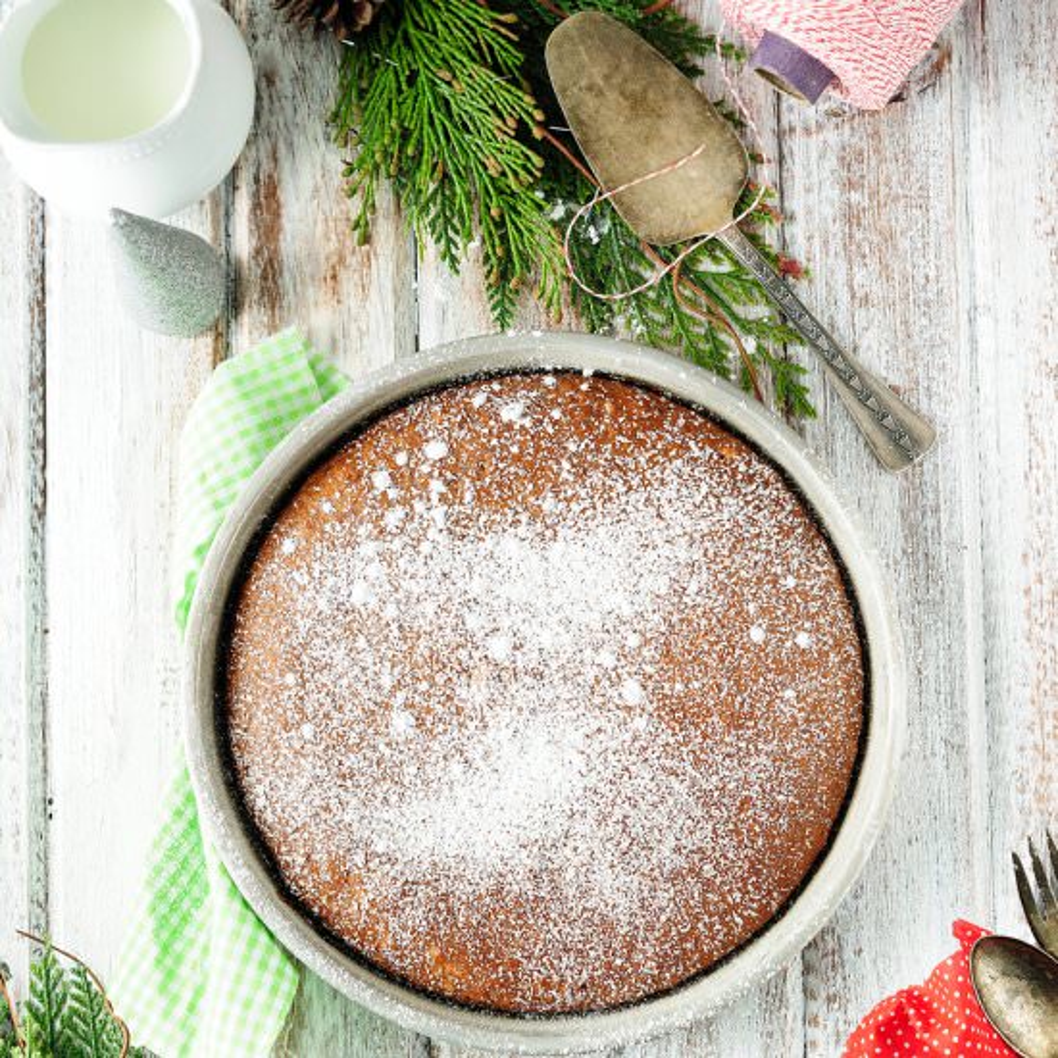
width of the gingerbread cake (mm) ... 240
